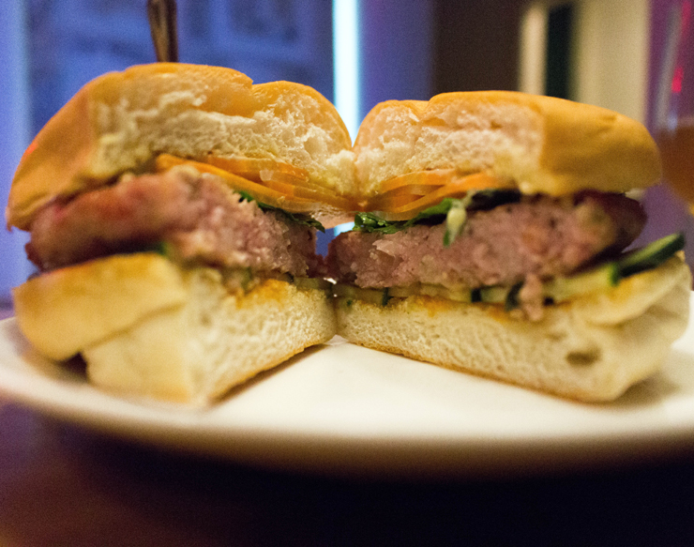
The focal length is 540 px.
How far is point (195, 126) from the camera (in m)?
0.139
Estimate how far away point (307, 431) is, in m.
0.089
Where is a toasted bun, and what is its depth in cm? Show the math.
Position in the image: (542, 347)
Endpoints: (339, 333), (683, 330)
Size in the image = sqrt((683 - 339)**2 + (333 - 330)**2) = 344 px
Real size ~ 8.4 cm
Depth = focal length * real size / size in the image = 540 * 8.4 / 344 = 13.2 cm
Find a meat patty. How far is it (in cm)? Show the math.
Position in the image: (493, 243)
Endpoints: (330, 268), (642, 220)
Size in the image = sqrt((642 - 330)**2 + (268 - 220)**2) = 316 px
Real size ~ 8.3 cm
Depth = focal length * real size / size in the image = 540 * 8.3 / 316 = 14.2 cm
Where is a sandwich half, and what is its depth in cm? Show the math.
Position in the image: (508, 243)
Endpoints: (356, 175), (686, 316)
Size in the image = sqrt((686 - 356)**2 + (316 - 175)**2) = 359 px
Real size ~ 9.1 cm
Depth = focal length * real size / size in the image = 540 * 9.1 / 359 = 13.7 cm
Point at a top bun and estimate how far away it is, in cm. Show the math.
Position in the image: (178, 130)
Endpoints: (26, 150), (339, 116)
Size in the image = sqrt((339 - 26)**2 + (150 - 116)**2) = 315 px
Real size ~ 7.9 cm
Depth = focal length * real size / size in the image = 540 * 7.9 / 315 = 13.5 cm
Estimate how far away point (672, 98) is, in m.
0.159
